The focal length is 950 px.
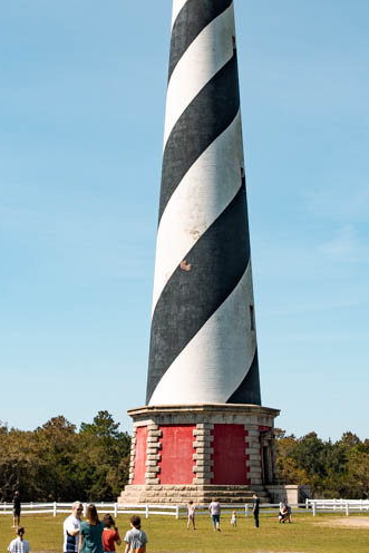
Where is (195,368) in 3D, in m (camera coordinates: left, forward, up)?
(-0.53, 45.55, -4.38)

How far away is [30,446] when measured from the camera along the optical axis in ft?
203

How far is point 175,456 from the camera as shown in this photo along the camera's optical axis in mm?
45274

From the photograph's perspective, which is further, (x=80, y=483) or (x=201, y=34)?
(x=80, y=483)

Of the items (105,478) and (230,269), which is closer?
(230,269)

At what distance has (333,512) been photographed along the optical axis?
4892 cm

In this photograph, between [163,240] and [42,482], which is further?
[42,482]

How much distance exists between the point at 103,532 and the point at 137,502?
29.8m

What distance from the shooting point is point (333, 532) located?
114 feet

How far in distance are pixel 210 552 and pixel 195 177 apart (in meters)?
23.8

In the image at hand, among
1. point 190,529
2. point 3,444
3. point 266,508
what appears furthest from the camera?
point 3,444

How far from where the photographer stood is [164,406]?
149 feet

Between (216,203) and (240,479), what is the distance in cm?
1335

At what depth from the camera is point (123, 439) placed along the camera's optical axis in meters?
71.8

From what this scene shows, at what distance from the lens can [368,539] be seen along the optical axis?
31.3 meters

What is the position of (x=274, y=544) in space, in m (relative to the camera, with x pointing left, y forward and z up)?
(-2.73, 28.98, -8.09)

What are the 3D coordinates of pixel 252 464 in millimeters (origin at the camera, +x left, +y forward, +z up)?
(-3279, 46092, -9035)

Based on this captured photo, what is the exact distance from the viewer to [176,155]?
1863 inches

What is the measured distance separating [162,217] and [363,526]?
18.1 m

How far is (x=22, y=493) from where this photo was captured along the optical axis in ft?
198

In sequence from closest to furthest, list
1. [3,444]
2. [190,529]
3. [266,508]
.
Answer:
[190,529], [266,508], [3,444]

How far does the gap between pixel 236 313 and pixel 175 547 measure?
19.6m

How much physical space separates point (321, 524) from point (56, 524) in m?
11.0
